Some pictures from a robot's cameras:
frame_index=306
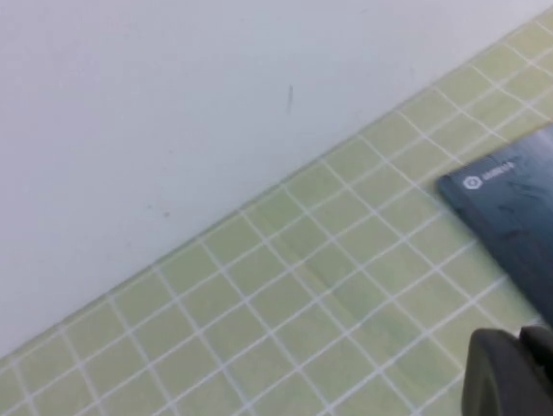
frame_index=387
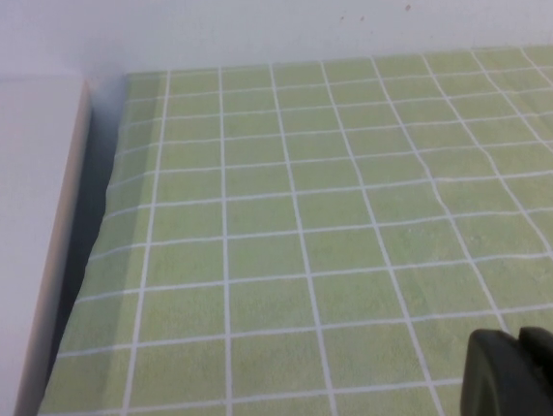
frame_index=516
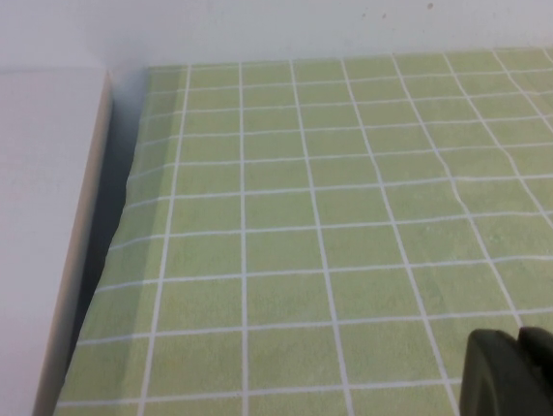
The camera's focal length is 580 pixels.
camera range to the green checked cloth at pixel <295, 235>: 37.2 centimetres
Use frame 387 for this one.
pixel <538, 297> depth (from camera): 32.2 centimetres
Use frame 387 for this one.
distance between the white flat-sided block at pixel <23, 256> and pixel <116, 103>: 25.8 centimetres
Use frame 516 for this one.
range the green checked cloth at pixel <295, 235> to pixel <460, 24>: 32.6 centimetres
